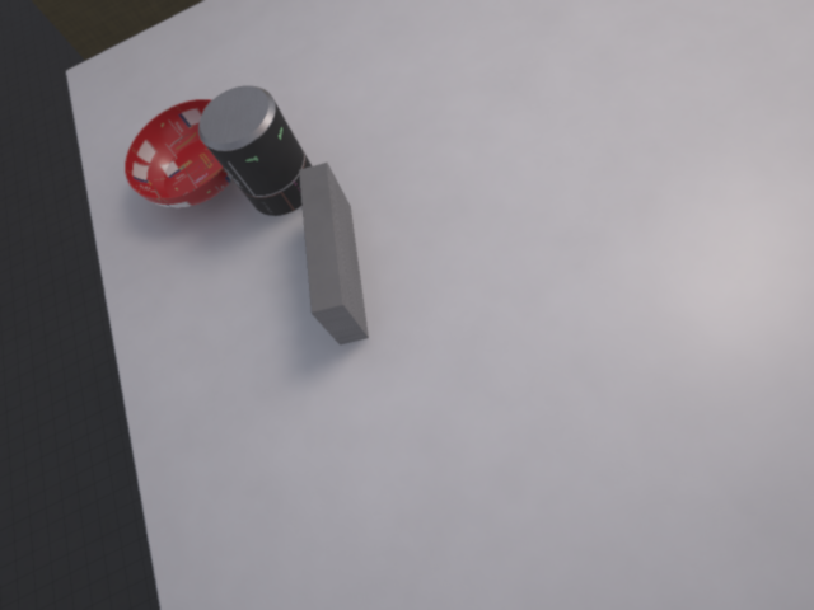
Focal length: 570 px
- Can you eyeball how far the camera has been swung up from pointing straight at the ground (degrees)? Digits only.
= 28
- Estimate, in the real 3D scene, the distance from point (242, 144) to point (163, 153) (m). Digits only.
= 0.208
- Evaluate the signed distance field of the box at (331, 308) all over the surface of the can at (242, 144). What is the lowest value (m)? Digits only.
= 0.024
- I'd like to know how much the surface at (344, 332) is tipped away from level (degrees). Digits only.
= 90
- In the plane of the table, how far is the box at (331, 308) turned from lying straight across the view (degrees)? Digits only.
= 81
